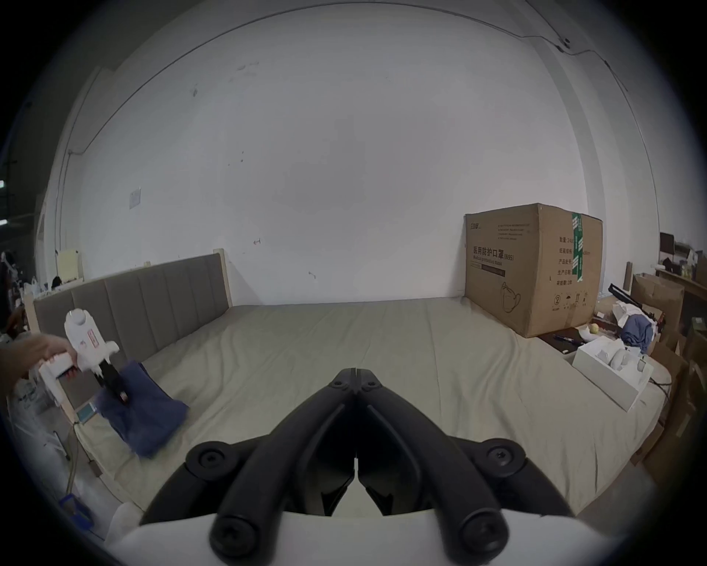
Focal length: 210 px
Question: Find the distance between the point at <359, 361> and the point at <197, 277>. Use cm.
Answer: 93.9 cm

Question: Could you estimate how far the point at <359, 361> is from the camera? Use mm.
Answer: 595 mm

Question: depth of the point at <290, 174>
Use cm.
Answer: 107.5 cm

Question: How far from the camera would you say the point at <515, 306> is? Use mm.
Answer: 678 mm

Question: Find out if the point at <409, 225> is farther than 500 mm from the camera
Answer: yes

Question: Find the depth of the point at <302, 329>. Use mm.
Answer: 843 mm

